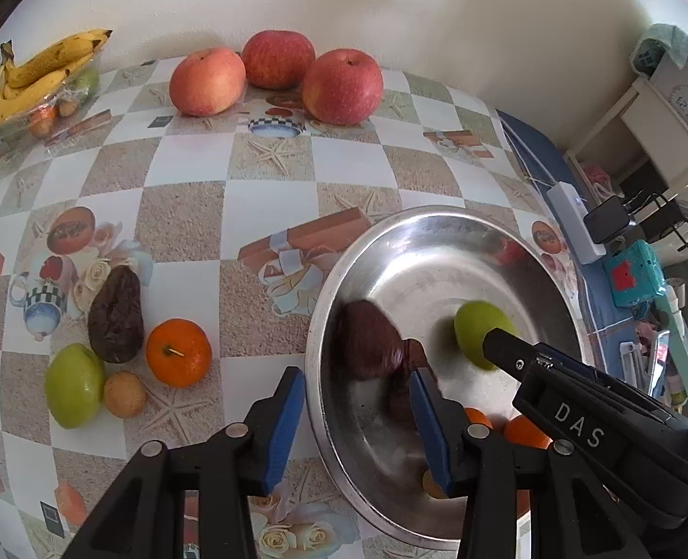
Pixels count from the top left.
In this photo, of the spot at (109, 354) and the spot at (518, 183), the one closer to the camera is the spot at (109, 354).
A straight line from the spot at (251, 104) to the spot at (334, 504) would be 34.6 centimetres long.
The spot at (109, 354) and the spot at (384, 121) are 32.5 centimetres apart.
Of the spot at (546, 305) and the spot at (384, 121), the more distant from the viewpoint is the spot at (384, 121).
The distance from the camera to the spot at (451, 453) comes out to 6.6 centimetres.
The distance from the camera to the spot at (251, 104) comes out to 25.6 centimetres.
